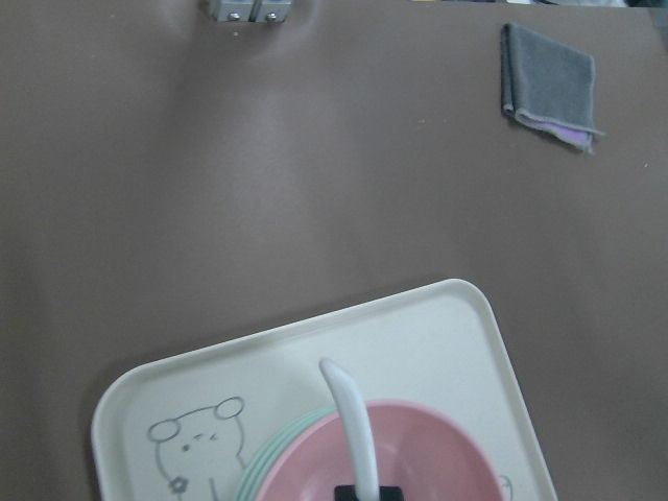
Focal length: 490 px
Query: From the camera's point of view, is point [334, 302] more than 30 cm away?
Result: Yes
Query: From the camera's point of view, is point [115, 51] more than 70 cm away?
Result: No
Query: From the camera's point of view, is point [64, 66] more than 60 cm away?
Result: No
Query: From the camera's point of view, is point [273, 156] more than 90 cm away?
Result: No
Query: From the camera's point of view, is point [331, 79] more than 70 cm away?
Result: No
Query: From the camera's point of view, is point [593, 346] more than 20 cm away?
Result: Yes
